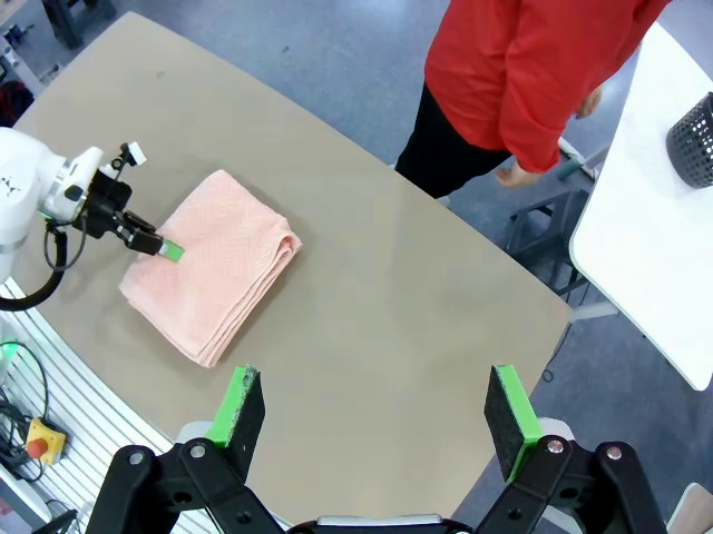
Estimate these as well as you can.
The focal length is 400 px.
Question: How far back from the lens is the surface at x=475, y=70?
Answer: around 585 millimeters

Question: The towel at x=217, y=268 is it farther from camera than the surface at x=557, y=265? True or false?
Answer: false

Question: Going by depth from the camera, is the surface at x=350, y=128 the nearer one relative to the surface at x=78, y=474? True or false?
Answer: false

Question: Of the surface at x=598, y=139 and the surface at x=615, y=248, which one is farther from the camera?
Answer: the surface at x=598, y=139

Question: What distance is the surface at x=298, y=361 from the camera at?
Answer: around 624 millimeters

